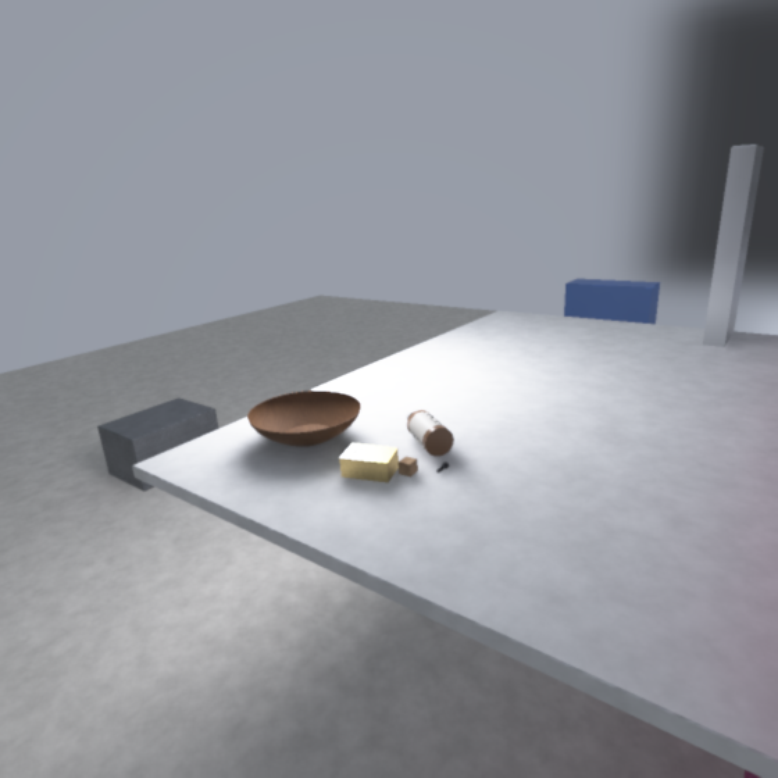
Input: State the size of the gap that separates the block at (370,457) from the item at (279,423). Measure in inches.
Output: 2.0
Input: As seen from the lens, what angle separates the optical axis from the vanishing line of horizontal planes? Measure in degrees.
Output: 20
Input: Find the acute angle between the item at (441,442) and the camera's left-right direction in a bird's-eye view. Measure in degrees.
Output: 72
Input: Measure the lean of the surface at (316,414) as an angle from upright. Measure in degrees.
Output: 56
